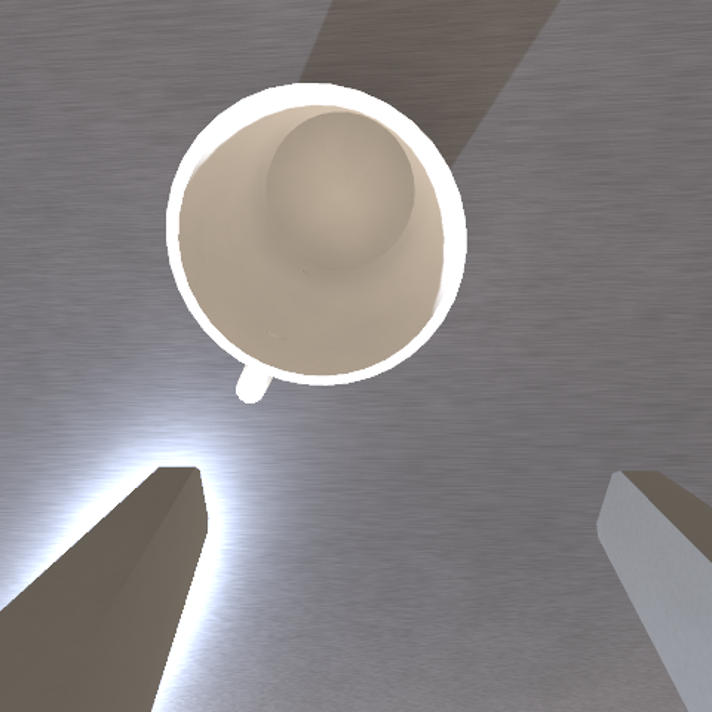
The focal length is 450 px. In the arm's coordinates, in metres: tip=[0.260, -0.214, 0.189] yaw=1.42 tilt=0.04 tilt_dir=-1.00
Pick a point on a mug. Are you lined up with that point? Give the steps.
Mug: pixel (315, 236)
Spot straight below the gripper: (383, 276)
Offset right in the image ≈ -0.033 m
Offset up in the image ≈ 0.020 m
Image right, in the arm's axes = (cos(yaw), sin(yaw)) = (cos(1.42), sin(1.42)) = (0.150, 0.989)
Image up, in the arm's axes = (-sin(yaw), cos(yaw)) = (-0.989, 0.150)
Move = offset right × image right + offset up × image up = -0.033 × (0.150, 0.989) + 0.020 × (-0.989, 0.150) = (-0.025, -0.030) m
Target = tip + move = (0.260, -0.214) + (-0.025, -0.030) = (0.235, -0.244) m
Length of the move = √((-0.025)² + (-0.030)²) = 0.039 m
Lined up (within 0.02 m)? 0.039 ≥ 0.02, so no
